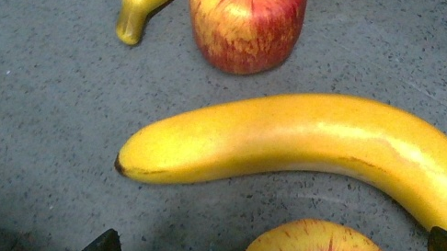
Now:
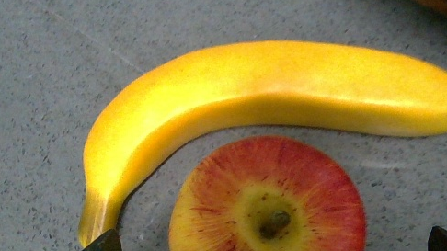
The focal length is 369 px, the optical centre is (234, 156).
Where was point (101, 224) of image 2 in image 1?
[133, 21]
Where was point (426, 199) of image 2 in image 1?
[354, 20]
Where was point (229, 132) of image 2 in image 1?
out of view
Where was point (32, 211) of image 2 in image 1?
[76, 25]
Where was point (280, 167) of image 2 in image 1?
out of view
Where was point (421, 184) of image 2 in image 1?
[352, 11]
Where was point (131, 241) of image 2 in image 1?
[151, 41]
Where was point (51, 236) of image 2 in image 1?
[91, 40]
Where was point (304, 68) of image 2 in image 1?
out of view
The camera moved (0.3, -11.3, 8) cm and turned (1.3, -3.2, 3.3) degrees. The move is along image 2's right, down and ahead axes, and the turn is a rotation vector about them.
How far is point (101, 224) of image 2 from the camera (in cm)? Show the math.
In image 1: (133, 21)
Lens distortion: small
Without the rotation = (133, 21) rotated by (-1.3, 3.2, -3.3) degrees = (148, 38)
Shift in y = 38 − 224 = -186 px
Pixels from centre = 38 − 156 = -118 px
Depth = (focal length × move down − pixels from centre × move ahead) / shift = (369 × (-11.3) − (-118) × 8) / (-186) = (-4169.7 − (-944)) / (-186) = -3225.7 / (-186) = 17.3 cm
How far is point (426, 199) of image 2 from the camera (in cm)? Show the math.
In image 1: (354, 20)
Lens distortion: small
Without the rotation = (354, 20) rotated by (-1.3, 3.2, -3.3) degrees = (368, 20)
Shift in y = 20 − 199 = -179 px
Pixels from centre = 20 − 156 = -136 px
Depth = (focal length × move down − pixels from centre × move ahead) / shift = (369 × (-11.3) − (-136) × 8) / (-179) = (-4169.7 − (-1088)) / (-179) = -3081.7 / (-179) = 17.2 cm
